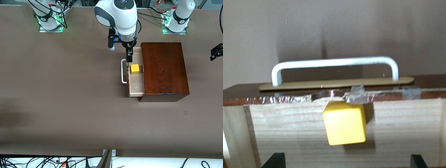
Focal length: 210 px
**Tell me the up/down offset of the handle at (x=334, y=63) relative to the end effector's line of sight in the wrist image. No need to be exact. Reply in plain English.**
Go 7 cm up.

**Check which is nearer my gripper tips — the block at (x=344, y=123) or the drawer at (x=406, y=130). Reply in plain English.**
The block is nearer.

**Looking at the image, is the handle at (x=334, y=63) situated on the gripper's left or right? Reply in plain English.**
Should be left.

